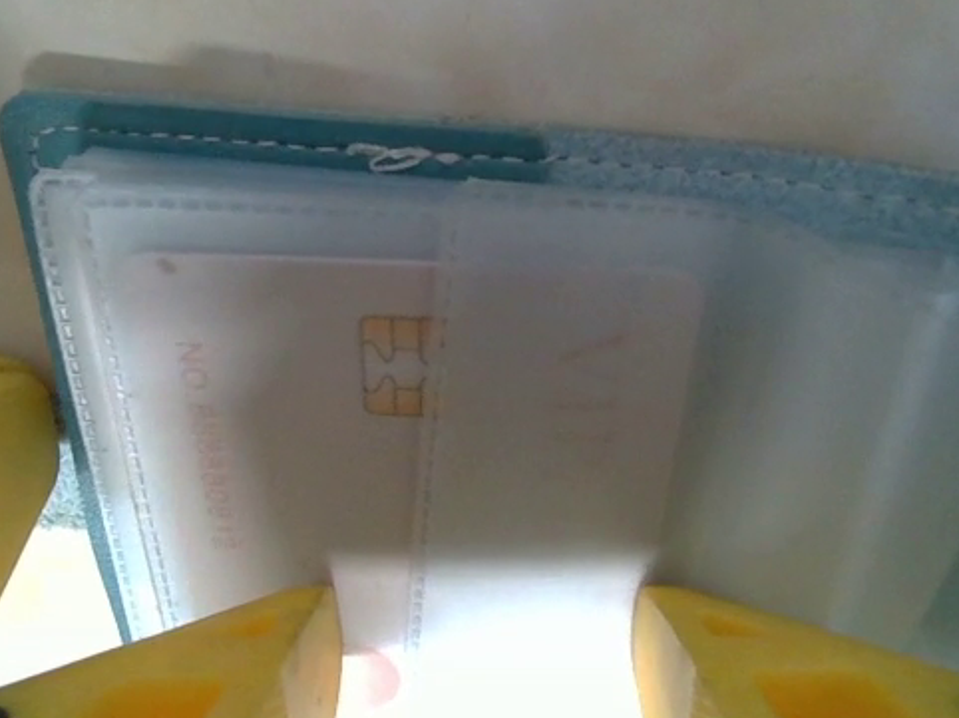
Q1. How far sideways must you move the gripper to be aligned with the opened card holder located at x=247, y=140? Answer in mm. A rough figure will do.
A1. 23 mm to the left or so.

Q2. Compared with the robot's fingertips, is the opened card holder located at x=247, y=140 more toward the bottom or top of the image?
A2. The opened card holder located at x=247, y=140 is closer to the top edge than the robot's fingertips.

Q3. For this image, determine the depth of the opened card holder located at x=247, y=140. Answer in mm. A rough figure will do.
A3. Roughly 73 mm from the viewpoint.

